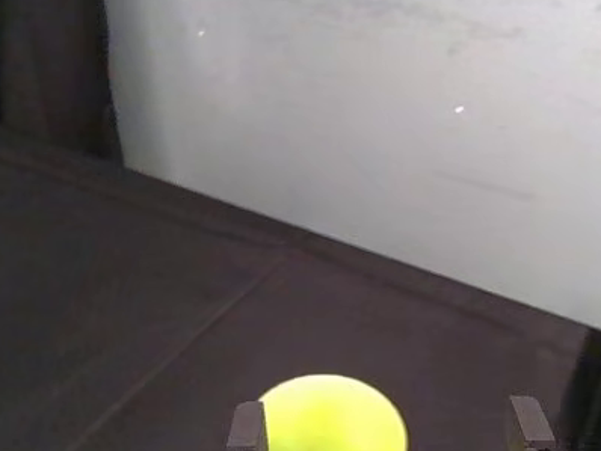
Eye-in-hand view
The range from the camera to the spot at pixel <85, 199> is 60.3 cm.
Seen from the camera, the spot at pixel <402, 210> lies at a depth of 80.5 cm.
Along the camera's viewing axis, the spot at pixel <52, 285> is 48.8 cm out.
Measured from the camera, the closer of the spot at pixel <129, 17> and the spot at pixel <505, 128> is the spot at pixel <505, 128>.
